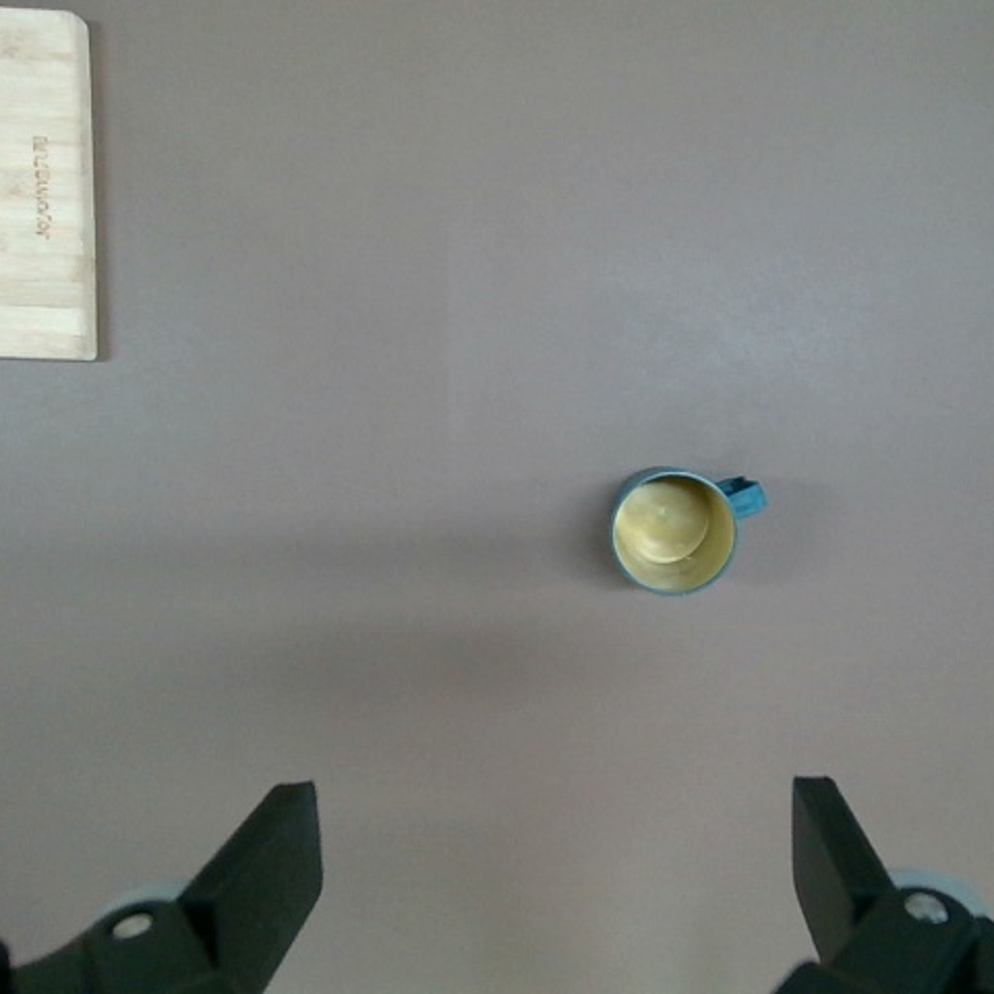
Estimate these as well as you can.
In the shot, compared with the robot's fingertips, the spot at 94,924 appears lower.
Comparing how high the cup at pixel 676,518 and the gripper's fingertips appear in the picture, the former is higher.
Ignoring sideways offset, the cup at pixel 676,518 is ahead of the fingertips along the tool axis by 17.1in.
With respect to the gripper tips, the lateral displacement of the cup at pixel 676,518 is 2.5in right.
